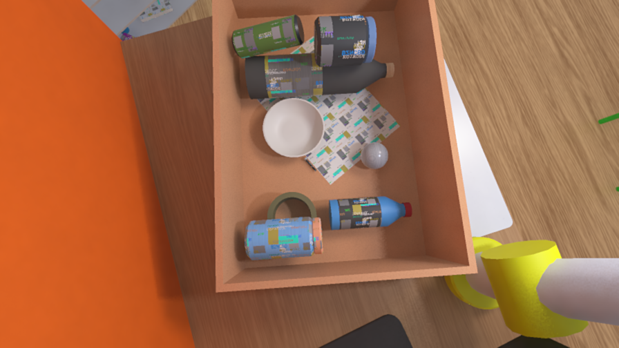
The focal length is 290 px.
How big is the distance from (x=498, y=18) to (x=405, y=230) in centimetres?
178.5

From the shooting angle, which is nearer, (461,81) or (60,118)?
(60,118)

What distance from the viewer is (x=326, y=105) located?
67.2 centimetres

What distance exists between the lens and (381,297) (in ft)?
1.99

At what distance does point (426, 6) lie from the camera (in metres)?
0.54

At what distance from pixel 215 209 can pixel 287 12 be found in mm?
506

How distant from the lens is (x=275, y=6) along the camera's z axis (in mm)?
677

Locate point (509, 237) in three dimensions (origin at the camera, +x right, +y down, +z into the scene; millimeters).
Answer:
(428, 137, 630)

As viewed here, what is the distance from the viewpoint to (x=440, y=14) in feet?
5.74

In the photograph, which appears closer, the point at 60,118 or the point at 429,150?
the point at 60,118

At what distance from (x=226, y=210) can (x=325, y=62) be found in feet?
1.05

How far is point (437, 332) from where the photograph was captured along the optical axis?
1.954 feet

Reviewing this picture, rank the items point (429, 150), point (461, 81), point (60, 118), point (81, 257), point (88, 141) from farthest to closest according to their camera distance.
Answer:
point (461, 81)
point (429, 150)
point (88, 141)
point (60, 118)
point (81, 257)

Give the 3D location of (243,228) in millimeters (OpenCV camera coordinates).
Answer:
(-138, 113, 615)

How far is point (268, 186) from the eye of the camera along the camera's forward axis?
639 mm

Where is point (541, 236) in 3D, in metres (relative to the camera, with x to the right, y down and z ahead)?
(1.211, 0.326, 1.533)

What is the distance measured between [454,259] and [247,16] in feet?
2.24

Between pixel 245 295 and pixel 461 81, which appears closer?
pixel 245 295

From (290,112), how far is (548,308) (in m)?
0.56

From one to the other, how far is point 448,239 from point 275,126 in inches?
16.14

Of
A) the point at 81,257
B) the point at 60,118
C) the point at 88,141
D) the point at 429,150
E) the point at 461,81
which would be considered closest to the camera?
the point at 81,257

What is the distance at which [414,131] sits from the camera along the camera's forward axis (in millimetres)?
635

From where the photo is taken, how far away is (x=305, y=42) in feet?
2.29
